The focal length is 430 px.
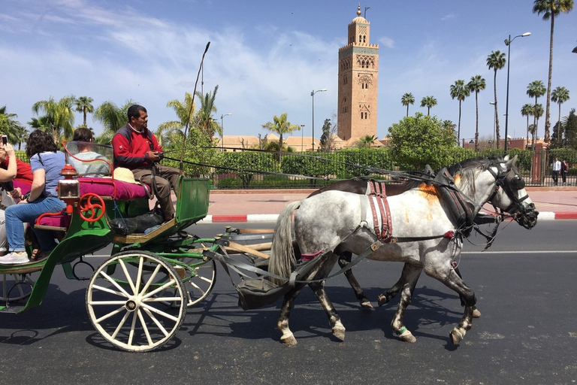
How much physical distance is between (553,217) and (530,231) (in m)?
3.02

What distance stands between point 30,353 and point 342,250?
9.13ft

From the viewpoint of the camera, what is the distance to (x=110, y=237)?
3.86m

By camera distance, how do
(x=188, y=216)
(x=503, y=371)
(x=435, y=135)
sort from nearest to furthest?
(x=503, y=371)
(x=188, y=216)
(x=435, y=135)

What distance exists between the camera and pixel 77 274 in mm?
6145

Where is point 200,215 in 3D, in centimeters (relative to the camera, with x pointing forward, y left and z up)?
(453, 93, -24)

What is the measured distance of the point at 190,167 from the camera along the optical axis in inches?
600

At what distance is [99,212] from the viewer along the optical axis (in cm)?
373

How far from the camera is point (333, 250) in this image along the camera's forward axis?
3.85m

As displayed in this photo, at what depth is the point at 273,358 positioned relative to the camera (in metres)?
3.50

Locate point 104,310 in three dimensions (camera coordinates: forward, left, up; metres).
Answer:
(4.62, 1.97, -1.26)

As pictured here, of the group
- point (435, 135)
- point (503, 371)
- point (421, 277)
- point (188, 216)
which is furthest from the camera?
point (435, 135)

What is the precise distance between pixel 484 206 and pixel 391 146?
5.16 metres

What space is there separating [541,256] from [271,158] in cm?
1550

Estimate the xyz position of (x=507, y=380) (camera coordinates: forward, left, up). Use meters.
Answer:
(3.14, -1.59, -1.37)

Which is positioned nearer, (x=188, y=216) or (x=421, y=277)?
(x=188, y=216)

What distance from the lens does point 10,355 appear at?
11.6 ft

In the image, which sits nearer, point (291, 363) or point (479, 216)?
point (291, 363)

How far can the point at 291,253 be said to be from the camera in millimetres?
3865

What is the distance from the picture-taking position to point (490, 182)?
4.09m

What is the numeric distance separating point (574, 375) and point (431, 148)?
14.5 meters

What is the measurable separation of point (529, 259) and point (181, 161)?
229 inches

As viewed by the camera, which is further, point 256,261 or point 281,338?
point 256,261
